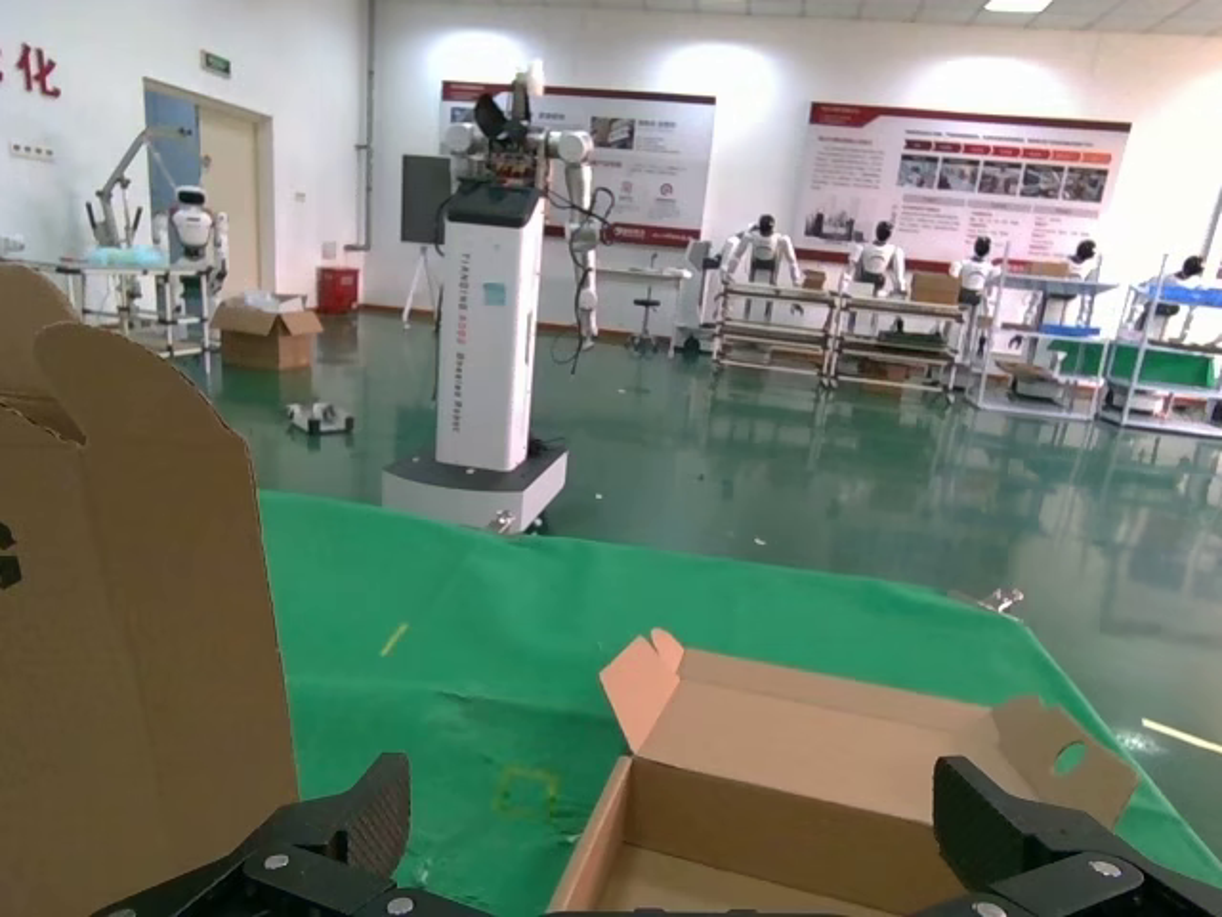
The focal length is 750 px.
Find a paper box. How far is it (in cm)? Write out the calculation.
Position in the image: (260, 339)
Edges: (260, 367), (268, 313)
Size in the image = sqrt((268 - 260)^2 + (367 - 313)^2) = 55 px
Actual size: about 35.4 cm
Distance = focal length * actual size / size in the image = 750 * 35.4 / 55 = 482.7 cm
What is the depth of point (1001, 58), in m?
5.775
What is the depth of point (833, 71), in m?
5.978
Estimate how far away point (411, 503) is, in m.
2.364
